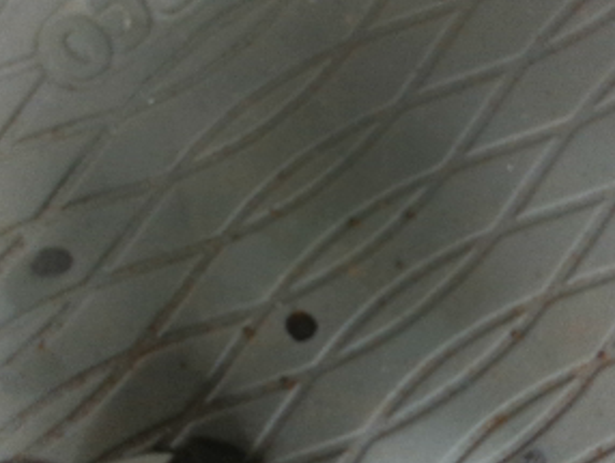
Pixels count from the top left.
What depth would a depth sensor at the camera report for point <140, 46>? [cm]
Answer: 8.2
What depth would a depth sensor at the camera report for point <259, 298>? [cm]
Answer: 8.1
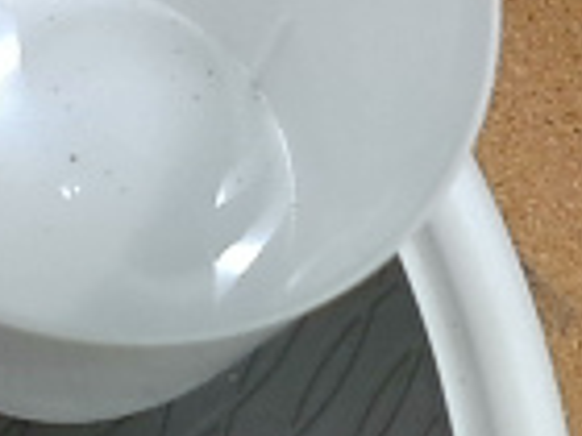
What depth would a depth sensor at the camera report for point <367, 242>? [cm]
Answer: 13.1
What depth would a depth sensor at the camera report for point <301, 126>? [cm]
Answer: 17.9
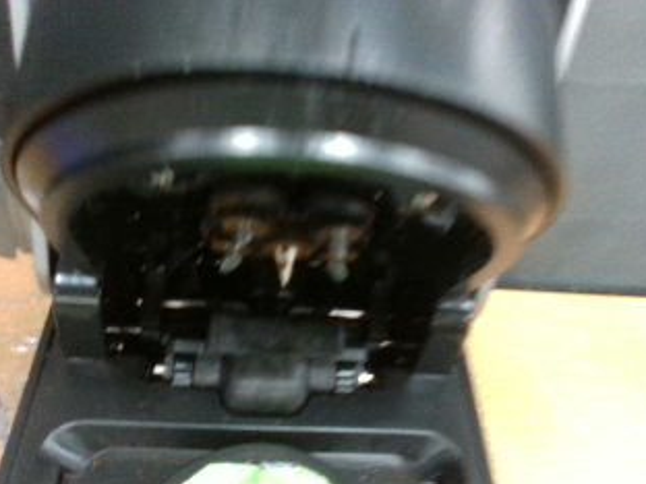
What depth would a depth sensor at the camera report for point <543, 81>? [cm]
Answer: 10.3
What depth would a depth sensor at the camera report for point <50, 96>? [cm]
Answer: 9.3
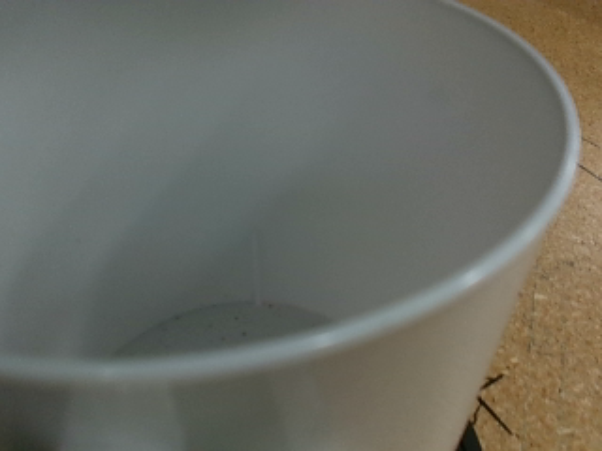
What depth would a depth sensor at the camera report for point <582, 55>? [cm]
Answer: 41.4
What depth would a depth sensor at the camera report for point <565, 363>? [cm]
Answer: 21.0
